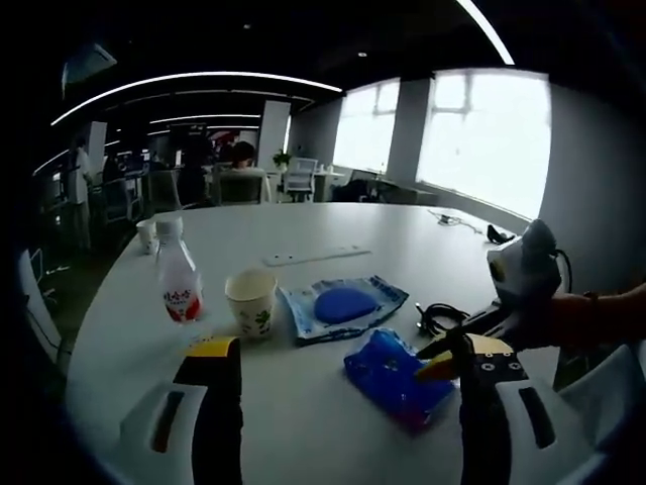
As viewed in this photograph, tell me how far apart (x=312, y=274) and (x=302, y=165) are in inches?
118.84

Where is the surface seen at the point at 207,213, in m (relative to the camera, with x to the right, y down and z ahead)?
(-0.558, -0.143, 0.734)

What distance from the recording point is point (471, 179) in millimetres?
2115

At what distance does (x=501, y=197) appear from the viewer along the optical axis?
1838mm

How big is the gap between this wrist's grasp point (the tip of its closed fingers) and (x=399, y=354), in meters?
0.149

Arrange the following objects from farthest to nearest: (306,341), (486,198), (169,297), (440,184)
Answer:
(440,184) → (486,198) → (306,341) → (169,297)

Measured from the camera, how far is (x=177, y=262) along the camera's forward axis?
0.166 m

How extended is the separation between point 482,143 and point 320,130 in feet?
12.851

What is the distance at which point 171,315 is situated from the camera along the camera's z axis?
0.171m

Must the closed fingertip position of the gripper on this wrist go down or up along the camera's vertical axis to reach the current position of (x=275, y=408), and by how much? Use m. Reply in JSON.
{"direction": "down", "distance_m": 0.121}

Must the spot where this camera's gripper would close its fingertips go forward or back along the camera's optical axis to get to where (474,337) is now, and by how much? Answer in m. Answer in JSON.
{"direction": "back", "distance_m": 0.031}

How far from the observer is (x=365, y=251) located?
23.70 inches

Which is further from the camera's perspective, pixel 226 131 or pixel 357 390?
pixel 226 131

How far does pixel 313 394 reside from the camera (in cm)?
20.0

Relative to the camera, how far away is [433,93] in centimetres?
224.5

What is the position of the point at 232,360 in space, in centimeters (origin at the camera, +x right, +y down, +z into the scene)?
(-5.2, 5.2, 8.0)

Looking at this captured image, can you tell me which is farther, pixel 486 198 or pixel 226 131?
pixel 226 131

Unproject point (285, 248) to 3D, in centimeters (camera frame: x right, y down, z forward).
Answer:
(-15.4, -0.2, 54.5)

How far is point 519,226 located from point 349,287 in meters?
2.220

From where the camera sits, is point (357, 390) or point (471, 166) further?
point (471, 166)

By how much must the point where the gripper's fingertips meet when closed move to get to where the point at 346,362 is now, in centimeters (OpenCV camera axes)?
(0.6, 8.8, 11.1)

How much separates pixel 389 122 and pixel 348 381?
367.6cm

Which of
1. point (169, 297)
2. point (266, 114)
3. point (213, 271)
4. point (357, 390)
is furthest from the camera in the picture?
point (266, 114)

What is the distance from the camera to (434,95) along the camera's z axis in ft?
7.369

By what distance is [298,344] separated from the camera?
0.269m

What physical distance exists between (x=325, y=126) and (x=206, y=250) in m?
4.946

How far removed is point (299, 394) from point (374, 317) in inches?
6.95
